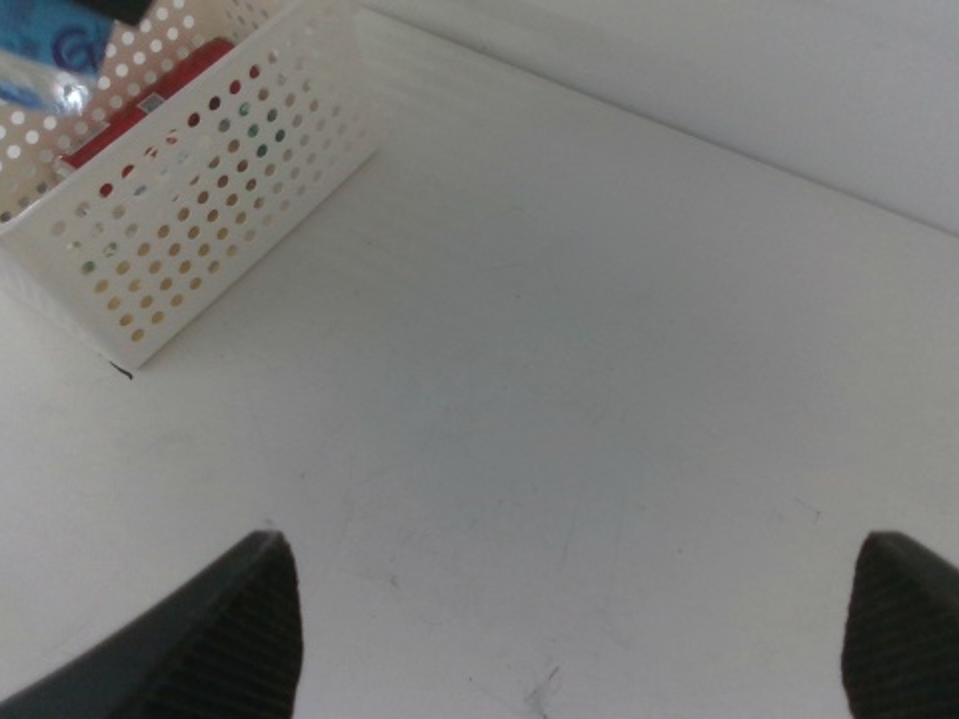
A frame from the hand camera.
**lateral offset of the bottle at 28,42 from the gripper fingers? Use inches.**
9.4 inches to the left to line up with the bottle at 28,42.

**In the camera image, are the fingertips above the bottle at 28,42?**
No.

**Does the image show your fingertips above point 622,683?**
Yes.

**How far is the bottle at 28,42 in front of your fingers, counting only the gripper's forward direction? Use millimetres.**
That'd be 347 millimetres.

